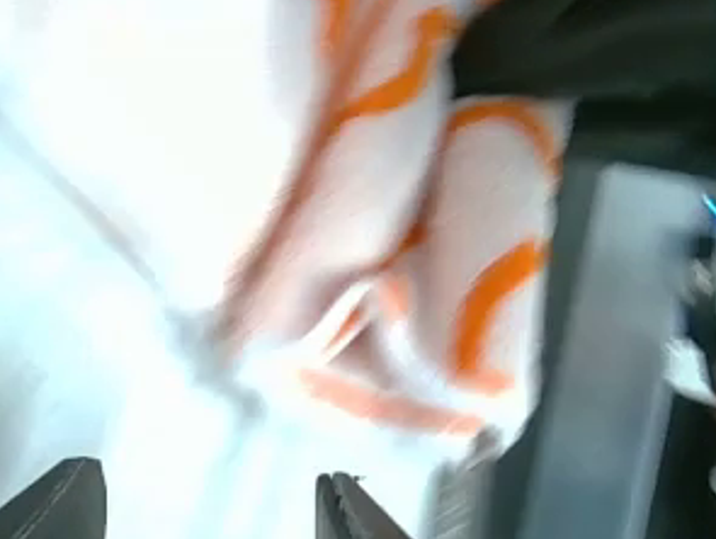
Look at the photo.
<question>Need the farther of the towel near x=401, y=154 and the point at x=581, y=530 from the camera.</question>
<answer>The point at x=581, y=530</answer>
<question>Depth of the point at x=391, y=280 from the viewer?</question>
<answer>About 20.6 cm</answer>
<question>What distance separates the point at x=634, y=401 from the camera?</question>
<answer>About 76.6 cm</answer>
